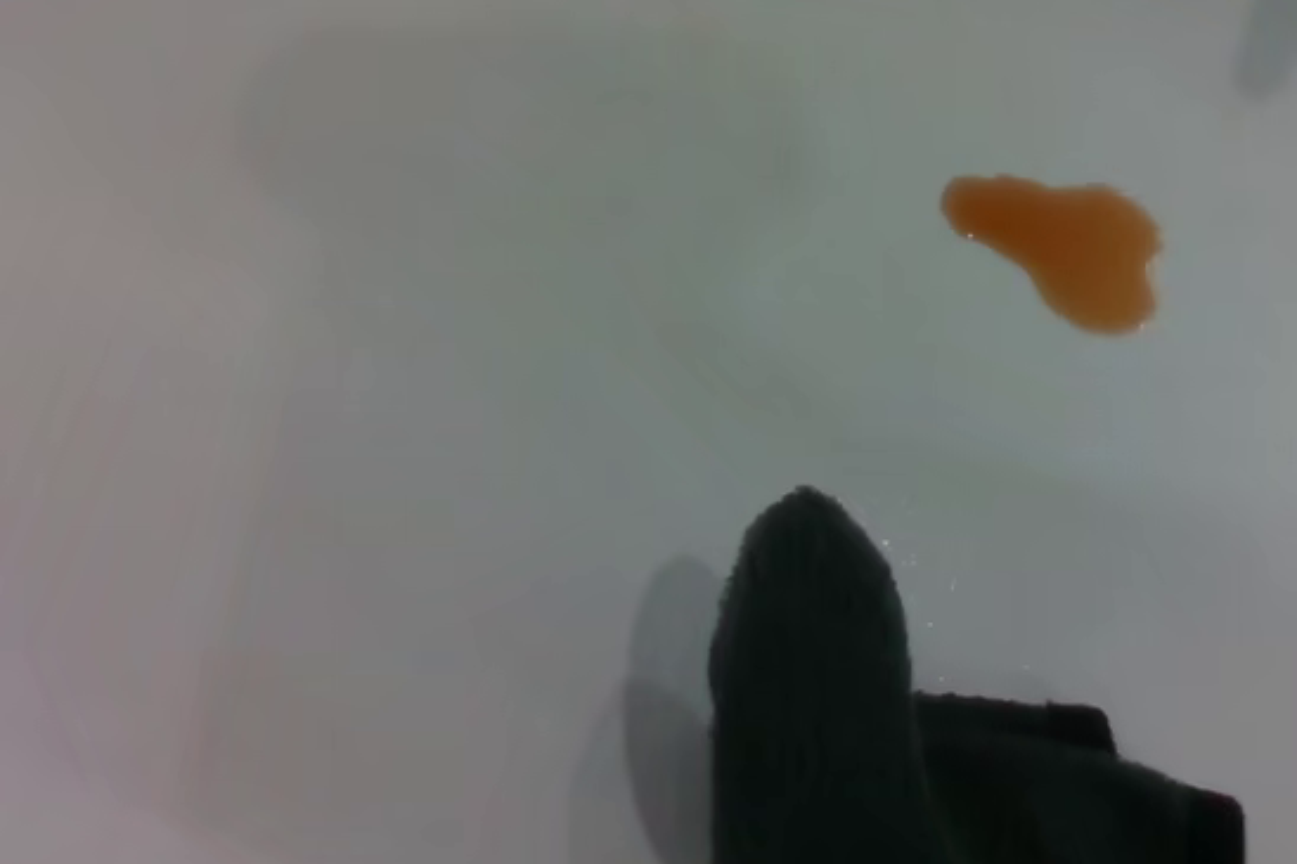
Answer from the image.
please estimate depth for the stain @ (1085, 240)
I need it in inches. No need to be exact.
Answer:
Depth: 12 in.
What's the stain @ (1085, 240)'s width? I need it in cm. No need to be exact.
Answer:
Best guess: 4 cm.
